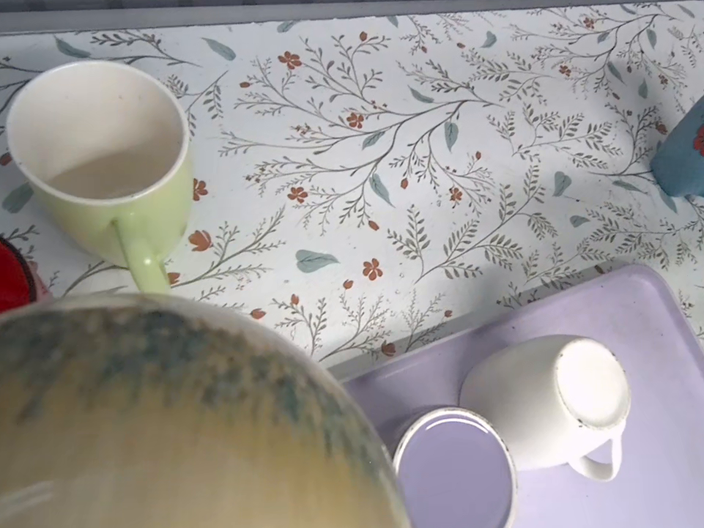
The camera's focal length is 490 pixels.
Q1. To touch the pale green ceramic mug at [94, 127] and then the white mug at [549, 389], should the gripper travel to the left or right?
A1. Right

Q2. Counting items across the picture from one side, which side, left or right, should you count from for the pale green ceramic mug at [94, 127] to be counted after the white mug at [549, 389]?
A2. Right

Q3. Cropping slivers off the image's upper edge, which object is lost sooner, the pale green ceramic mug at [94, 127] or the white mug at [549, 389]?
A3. The pale green ceramic mug

